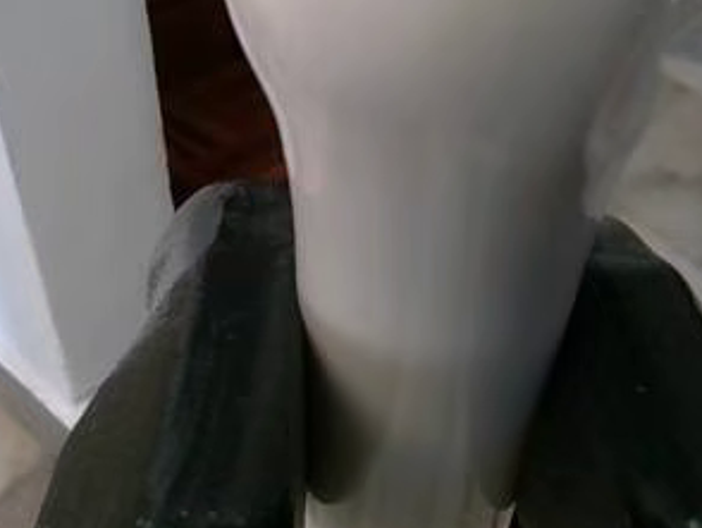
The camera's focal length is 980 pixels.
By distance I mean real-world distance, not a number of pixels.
1. How far is pixel column 316, row 385 from pixel column 610, row 376?
Roughly 22 millimeters.
2. What's the range from the camera to pixel column 421, row 462?
Close to 78 millimeters.
3. How far is pixel column 610, row 376 from where the picture was taken?
I'd say 68 millimeters.
4. What is the true 3D distance from pixel column 421, row 462 to pixel column 388, row 177?
Looks like 28 millimeters.
5. Give me the direct distance from pixel column 450, row 467 to pixel column 519, row 404.
About 8 millimeters, straight-line.
6. From the viewpoint of this shot, is pixel column 311, row 242 under 30 millimeters away?
No.
